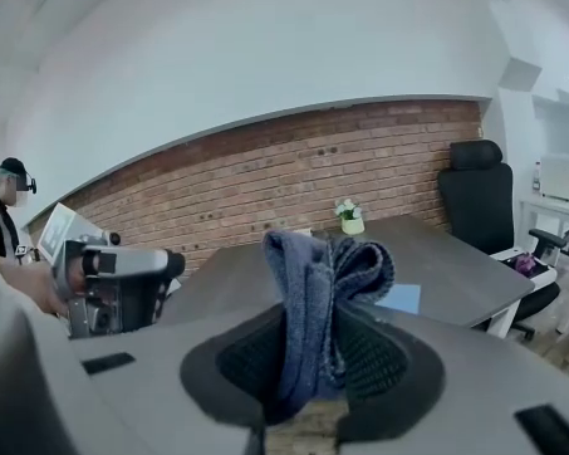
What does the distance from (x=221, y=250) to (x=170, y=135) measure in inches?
27.73

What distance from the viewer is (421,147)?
2.841ft

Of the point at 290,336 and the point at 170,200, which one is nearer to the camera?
the point at 290,336

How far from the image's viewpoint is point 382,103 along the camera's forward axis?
0.828 meters

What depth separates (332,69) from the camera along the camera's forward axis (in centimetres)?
70.5

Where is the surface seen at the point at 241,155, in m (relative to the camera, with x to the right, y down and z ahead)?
(-0.243, -0.393, 1.005)

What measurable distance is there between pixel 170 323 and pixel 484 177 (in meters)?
1.608

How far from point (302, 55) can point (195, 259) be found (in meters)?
1.332

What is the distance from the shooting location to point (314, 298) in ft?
0.312

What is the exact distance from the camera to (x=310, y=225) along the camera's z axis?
1080 millimetres

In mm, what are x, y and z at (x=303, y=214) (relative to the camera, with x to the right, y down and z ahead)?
(105, -74, 1066)

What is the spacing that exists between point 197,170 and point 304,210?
666 millimetres

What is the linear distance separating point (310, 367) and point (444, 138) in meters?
1.336

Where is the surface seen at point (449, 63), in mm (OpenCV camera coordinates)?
(867, -890, 569)

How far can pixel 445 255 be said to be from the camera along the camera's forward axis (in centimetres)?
51.9

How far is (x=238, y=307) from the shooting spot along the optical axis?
1.968 feet

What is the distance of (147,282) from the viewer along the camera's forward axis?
6.71 inches

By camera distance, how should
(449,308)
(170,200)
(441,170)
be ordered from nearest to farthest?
(449,308)
(441,170)
(170,200)

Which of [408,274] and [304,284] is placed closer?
[304,284]

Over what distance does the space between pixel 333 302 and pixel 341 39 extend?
3.698ft

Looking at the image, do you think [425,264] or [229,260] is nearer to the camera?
[425,264]

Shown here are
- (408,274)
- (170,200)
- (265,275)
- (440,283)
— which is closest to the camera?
(440,283)

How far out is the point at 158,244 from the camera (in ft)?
4.078
